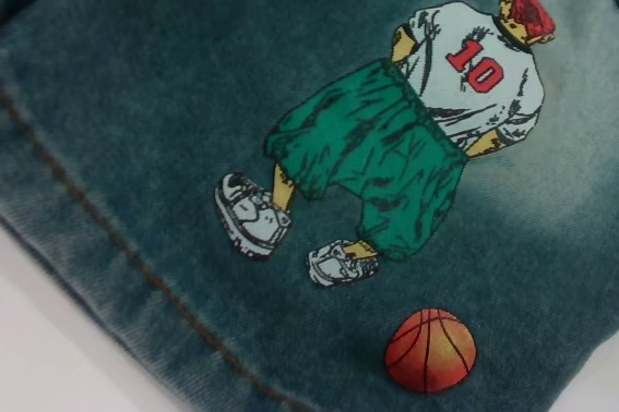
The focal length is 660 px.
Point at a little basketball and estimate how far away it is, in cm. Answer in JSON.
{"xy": [431, 350], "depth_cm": 20.8}
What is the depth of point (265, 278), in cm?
19.2
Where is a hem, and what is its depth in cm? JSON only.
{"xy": [104, 238], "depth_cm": 17.4}
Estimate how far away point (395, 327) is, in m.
0.21
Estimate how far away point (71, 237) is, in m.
0.17
